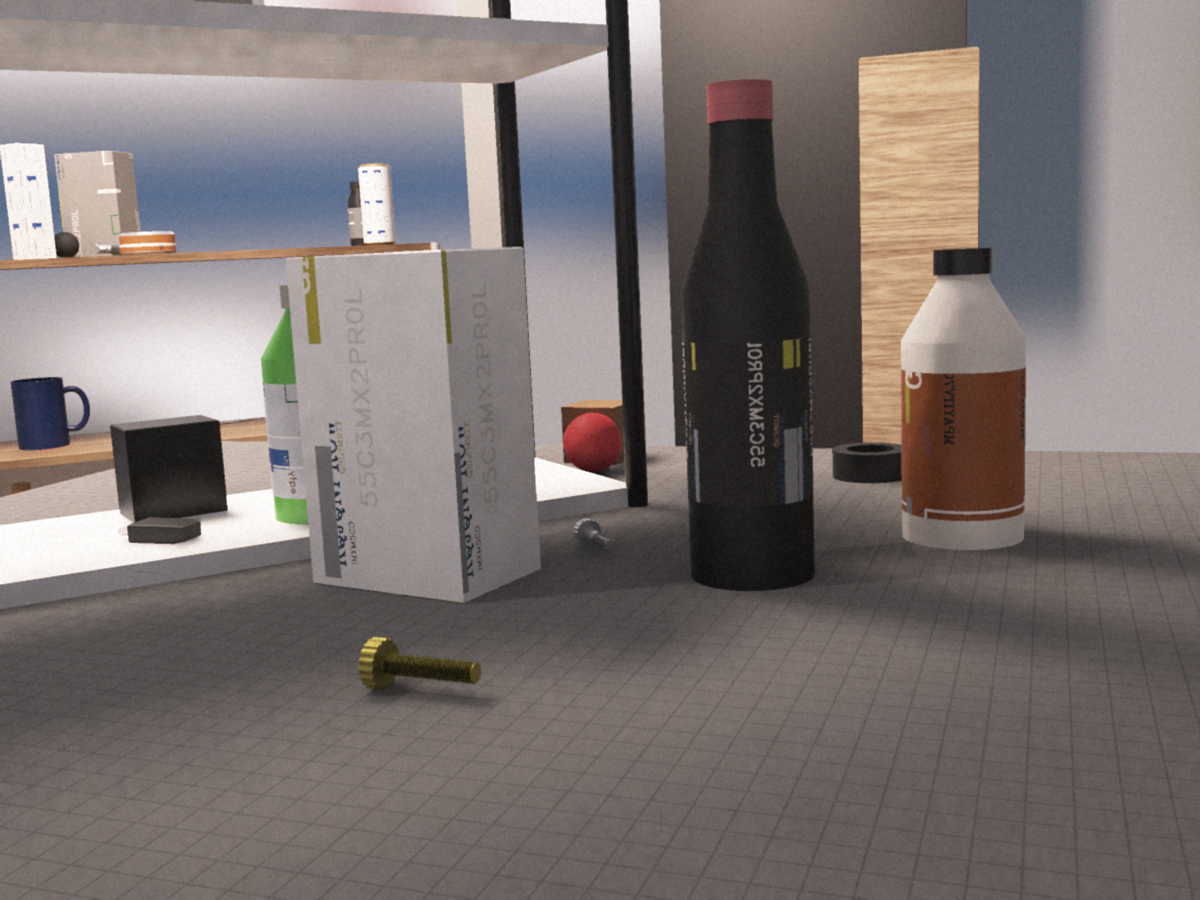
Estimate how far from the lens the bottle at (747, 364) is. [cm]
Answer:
55.1 centimetres
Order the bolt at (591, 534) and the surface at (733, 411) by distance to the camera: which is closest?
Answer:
the surface at (733, 411)
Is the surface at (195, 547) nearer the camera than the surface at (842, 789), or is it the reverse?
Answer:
the surface at (842, 789)
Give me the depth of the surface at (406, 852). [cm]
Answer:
33.3 centimetres
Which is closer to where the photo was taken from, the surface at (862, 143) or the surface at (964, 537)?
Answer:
the surface at (964, 537)
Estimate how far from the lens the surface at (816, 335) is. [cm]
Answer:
283.9 centimetres
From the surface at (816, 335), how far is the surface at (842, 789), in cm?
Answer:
254.4 centimetres
